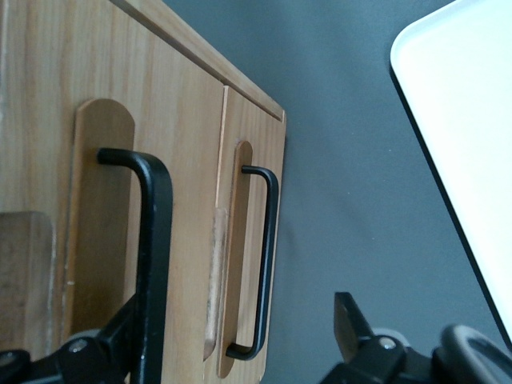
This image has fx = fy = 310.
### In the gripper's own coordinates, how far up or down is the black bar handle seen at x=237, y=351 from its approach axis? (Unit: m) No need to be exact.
down: 0.10 m

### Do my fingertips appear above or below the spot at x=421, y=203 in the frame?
below

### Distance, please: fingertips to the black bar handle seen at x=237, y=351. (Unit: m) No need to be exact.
about 0.15 m

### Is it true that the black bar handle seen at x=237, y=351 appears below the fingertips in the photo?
yes

